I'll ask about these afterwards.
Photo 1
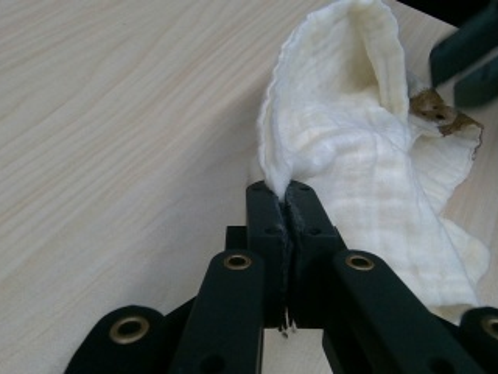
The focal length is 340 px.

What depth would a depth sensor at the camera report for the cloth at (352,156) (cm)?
Around 16 centimetres.
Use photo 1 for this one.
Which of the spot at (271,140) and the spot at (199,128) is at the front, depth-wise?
The spot at (271,140) is nearer.
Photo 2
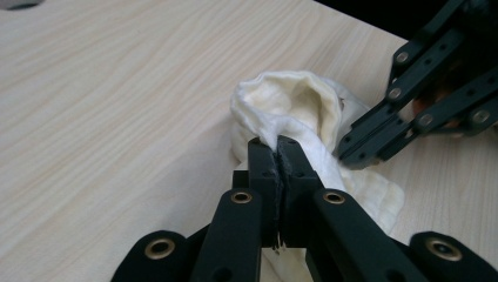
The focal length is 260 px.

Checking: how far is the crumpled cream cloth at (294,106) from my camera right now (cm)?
I'd estimate 16 centimetres.
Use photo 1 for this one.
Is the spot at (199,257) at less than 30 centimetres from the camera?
Yes.
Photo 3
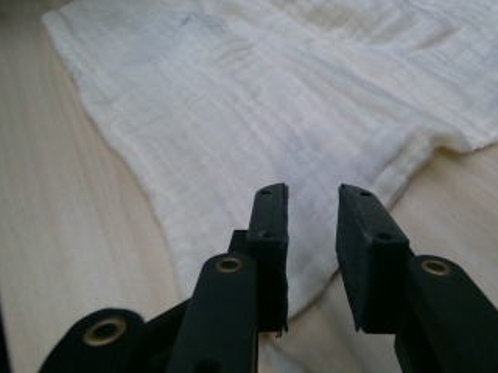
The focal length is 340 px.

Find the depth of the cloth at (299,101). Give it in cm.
Close to 18 centimetres.
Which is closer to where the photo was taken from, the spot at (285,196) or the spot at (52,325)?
Closer: the spot at (285,196)
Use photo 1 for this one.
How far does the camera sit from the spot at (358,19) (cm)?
Close to 18 centimetres.
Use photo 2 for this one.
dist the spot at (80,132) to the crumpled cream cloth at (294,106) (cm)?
Close to 15 centimetres.
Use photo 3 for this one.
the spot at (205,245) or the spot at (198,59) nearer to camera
The spot at (205,245) is closer to the camera.
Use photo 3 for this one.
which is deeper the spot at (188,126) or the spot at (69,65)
The spot at (69,65) is further.
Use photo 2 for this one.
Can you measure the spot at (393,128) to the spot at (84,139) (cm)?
About 20 centimetres apart.
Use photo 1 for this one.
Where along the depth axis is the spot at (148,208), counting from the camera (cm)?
It's roughly 17 centimetres from the lens.
